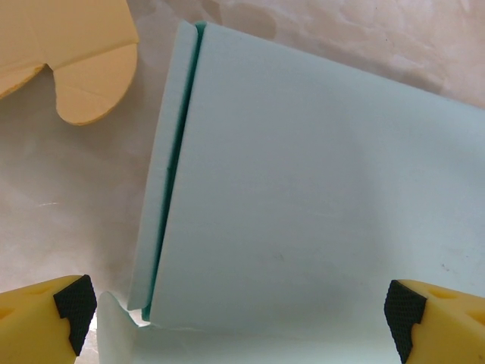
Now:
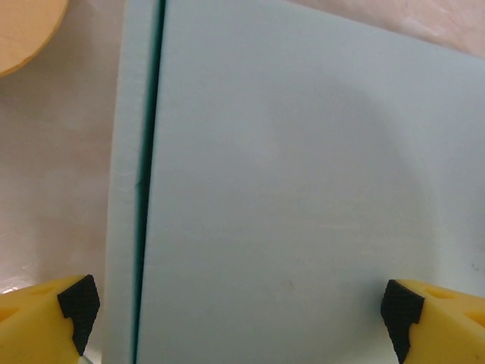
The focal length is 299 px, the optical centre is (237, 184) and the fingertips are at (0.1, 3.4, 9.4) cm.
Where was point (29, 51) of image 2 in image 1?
[112, 103]
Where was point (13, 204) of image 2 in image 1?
[90, 211]
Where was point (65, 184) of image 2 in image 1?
[128, 195]
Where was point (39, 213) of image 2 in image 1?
[108, 217]
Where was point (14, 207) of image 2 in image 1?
[90, 213]
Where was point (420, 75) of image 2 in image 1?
[396, 106]
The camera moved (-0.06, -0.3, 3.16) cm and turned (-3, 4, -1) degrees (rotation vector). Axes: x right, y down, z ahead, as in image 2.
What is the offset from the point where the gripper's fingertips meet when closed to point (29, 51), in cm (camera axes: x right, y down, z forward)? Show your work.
In image 1: (112, 103)
Lens distortion: small
Corrected for the turn = (112, 103) rotated by (3, -4, 1) degrees = (86, 80)
Disparity in x = 86 - 29 = 57 px
Pixels from centre = 86 - 237 = -151 px
Depth = (focal length * move right - pixels from centre * move ahead) / disparity = (299 * (-0.06) - (-151) * 3.16) / 57 = (-17.94 - (-477.16)) / 57 = 459.22 / 57 = 8.1 cm
Right of the camera = (x - centre x) * depth / focal length = (29 - 237) * 8.1 / 299 = -5.6 cm
Down from the camera = (y - centre y) * depth / focal length = (51 - 184) * 8.1 / 299 = -3.6 cm
Offset = (right, down, depth) - fingertips = (-5.6, -3.6, 8.1) - (0.1, 3.4, 9.4) = (-5.7, -7.0, -1.3) cm
Would closing now pinch that exact spot? no
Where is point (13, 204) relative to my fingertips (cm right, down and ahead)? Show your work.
In image 1: (90, 211)
Lens distortion: small
Corrected for the turn = (90, 211) rotated by (3, -4, 1) degrees = (63, 193)
Disparity in x = 63 - 13 = 50 px
Pixels from centre = 63 - 237 = -174 px
Depth = (focal length * move right - pixels from centre * move ahead) / disparity = (299 * (-0.06) - (-174) * 3.16) / 50 = (-17.94 - (-549.84)) / 50 = 531.9 / 50 = 10.6 cm
Right of the camera: about -8.1 cm
Down from the camera: about 0.7 cm
Offset = (right, down, depth) - fingertips = (-8.1, 0.7, 10.6) - (0.1, 3.4, 9.4) = (-8.2, -2.7, 1.2) cm
Would closing now pinch that exact spot? no
